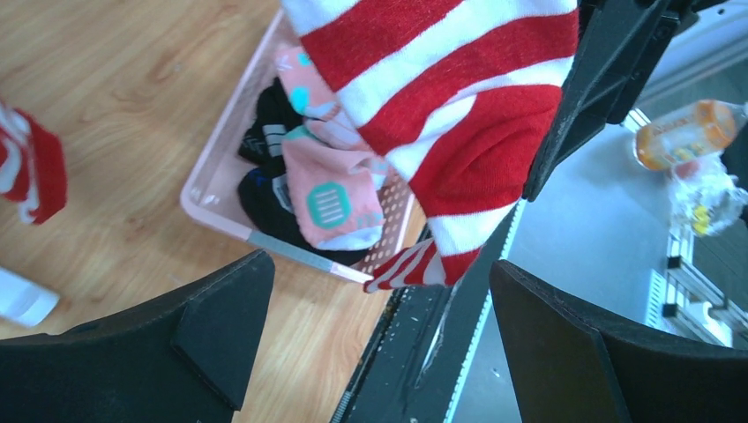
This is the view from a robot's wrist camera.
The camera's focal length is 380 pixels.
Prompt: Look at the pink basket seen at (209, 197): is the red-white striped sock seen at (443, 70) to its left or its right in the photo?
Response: Right.

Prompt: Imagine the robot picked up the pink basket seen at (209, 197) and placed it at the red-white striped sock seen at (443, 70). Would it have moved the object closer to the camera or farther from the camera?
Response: Closer.

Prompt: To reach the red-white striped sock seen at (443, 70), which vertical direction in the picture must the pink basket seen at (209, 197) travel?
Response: Up.

